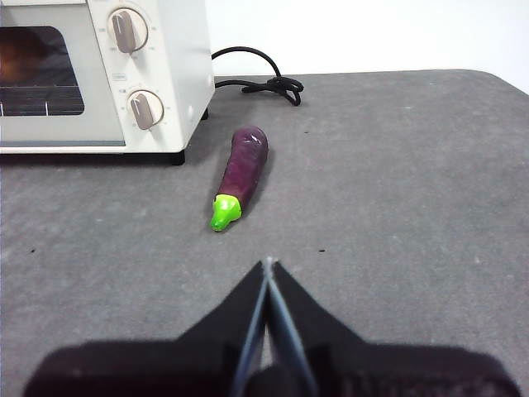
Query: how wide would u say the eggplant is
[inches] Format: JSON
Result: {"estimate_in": 1.4}
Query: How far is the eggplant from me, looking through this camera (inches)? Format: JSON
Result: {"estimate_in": 15.4}
